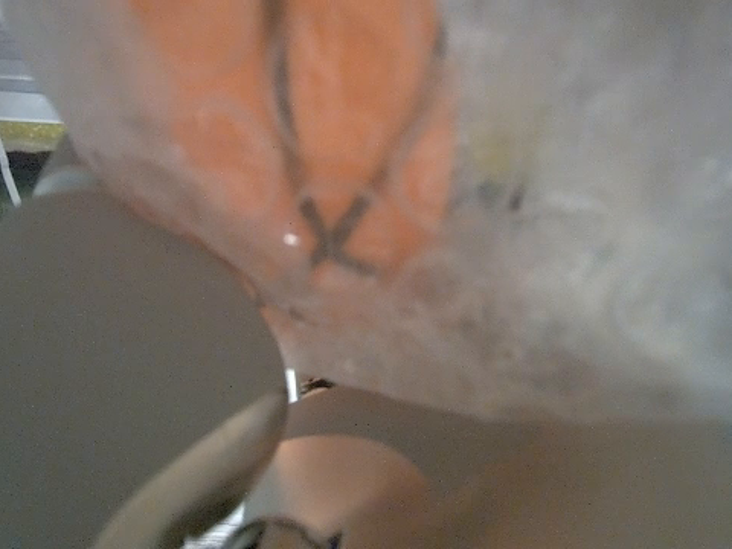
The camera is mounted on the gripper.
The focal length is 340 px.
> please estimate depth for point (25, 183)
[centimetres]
40.4 centimetres.
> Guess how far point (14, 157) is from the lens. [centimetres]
Looks like 39.2 centimetres.
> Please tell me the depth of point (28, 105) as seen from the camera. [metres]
Maybe 0.375 metres.
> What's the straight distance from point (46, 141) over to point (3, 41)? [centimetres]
It comes to 10.0 centimetres.
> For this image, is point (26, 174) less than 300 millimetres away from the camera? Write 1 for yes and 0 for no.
0
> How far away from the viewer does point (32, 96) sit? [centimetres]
The camera is 37.2 centimetres from point (32, 96).
